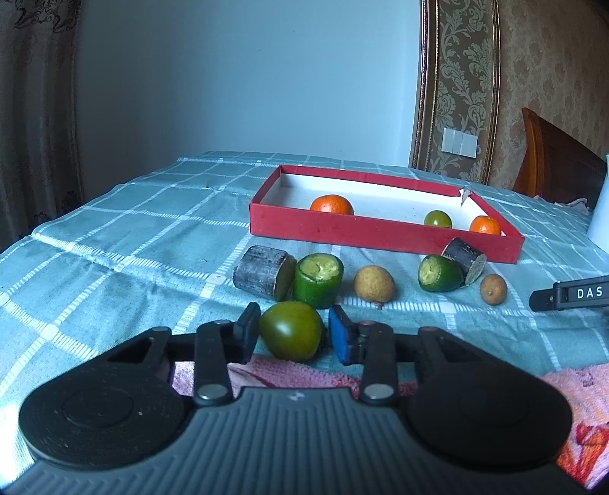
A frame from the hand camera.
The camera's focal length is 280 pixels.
Does the dark green tomato at pixel <291, 330> or the green cut cylinder at pixel <318, 280> sit farther from the camera? Answer in a sentence.
My answer is the green cut cylinder.

Which is at a greater distance from the camera, the spot at pixel <112, 332> or the red tray at pixel <343, 230>? Tell me briefly.
the red tray at pixel <343, 230>

Camera-to-tan longan at pixel <374, 284> range? [centimeters] Answer in a sentence.
It's roughly 19.0cm from the lens.

The small longan at pixel <493, 288> is how far from the camera? [centimeters] Answer in a sentence.
Its depth is about 19.2cm.

